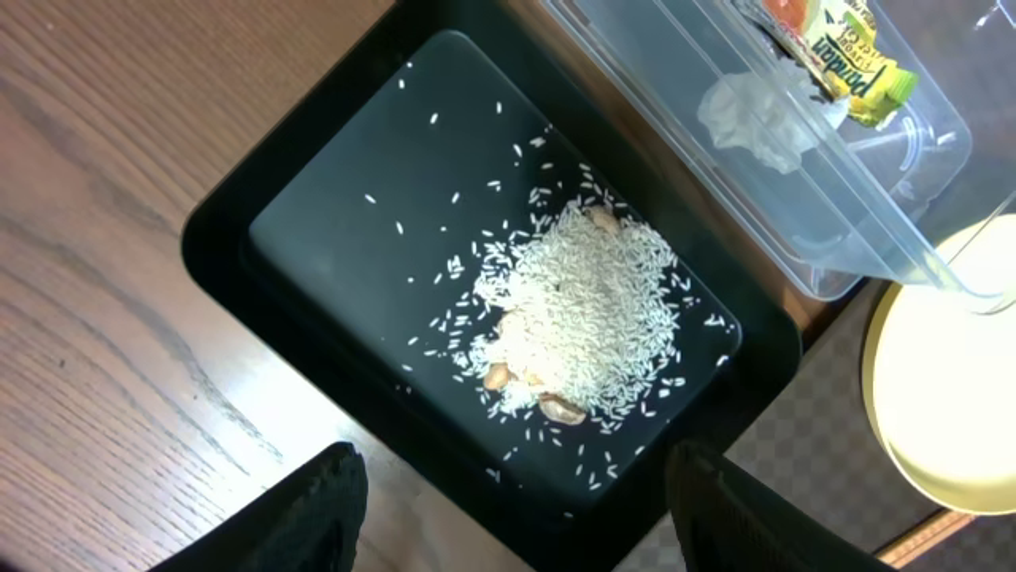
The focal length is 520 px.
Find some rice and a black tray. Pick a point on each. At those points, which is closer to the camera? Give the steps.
Rice: at (580, 310), depth ~ 29.2 cm
Black tray: at (224, 256), depth ~ 25.6 cm
Compare the depths: 25.6 < 29.2
Closer to the camera: black tray
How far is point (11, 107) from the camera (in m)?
0.25
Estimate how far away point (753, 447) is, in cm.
31.3
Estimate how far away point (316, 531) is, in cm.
7.9
